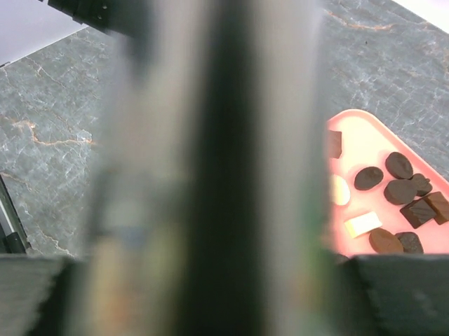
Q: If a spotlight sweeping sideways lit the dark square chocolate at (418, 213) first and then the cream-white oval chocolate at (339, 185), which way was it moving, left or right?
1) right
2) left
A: 2)
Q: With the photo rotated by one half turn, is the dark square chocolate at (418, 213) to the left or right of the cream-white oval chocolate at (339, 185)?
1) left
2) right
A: 1)
